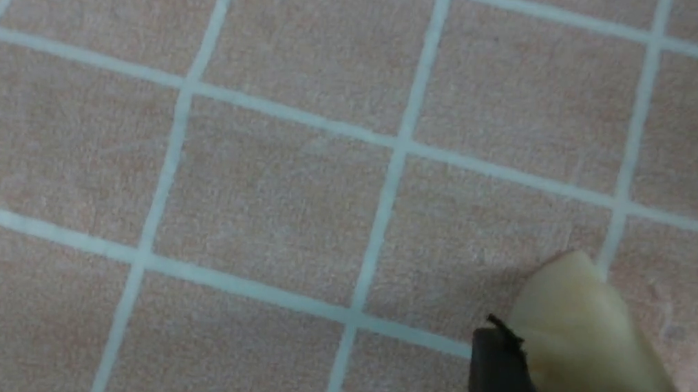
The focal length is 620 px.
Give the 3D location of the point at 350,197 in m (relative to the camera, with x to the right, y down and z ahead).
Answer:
(0.000, 0.000, 0.137)

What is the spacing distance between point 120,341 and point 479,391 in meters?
0.080

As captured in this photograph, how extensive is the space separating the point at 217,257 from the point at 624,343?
84 mm

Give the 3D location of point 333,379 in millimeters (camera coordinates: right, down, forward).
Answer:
(-3, 39, 132)

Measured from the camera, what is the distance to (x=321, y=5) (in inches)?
5.67

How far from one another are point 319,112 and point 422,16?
32mm

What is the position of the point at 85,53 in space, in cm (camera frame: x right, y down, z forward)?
(-5.9, -3.2, 14.5)

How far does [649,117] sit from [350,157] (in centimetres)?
6.7

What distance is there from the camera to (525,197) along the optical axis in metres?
0.135

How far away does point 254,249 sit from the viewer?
0.448 feet

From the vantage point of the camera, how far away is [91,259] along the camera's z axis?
138 mm

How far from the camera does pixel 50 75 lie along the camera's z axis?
14.4 centimetres

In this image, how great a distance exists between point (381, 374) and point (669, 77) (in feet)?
0.300

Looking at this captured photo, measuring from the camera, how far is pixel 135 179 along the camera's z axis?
0.140m

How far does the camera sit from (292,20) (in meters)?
0.144

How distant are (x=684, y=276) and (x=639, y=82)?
4.4 centimetres

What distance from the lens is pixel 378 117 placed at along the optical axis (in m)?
0.140

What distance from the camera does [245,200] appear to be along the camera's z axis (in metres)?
0.138
